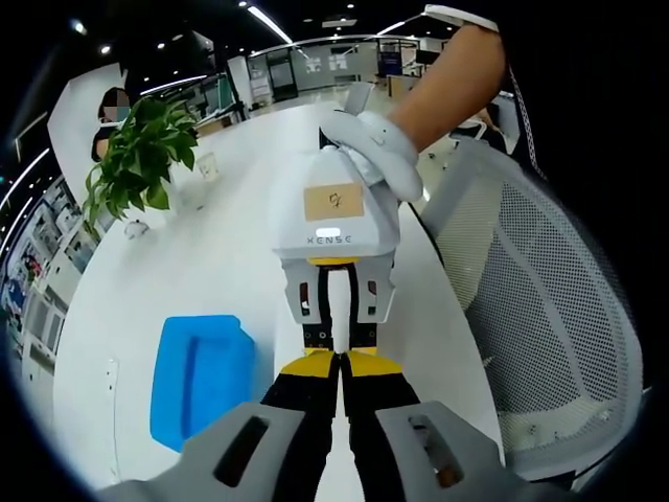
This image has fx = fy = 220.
What depth would a depth sensor at the camera report for the spot at (179,170)?
Estimated at 30.7 inches.
What's the range from the camera to the spot at (351,153)?
It's 3.9 inches away.
The spot at (351,153) is how far from the spot at (509,317)?
10.6 inches or so.
The spot at (204,187) and the spot at (322,92): which one is nearer to the camera?
Going with the spot at (204,187).
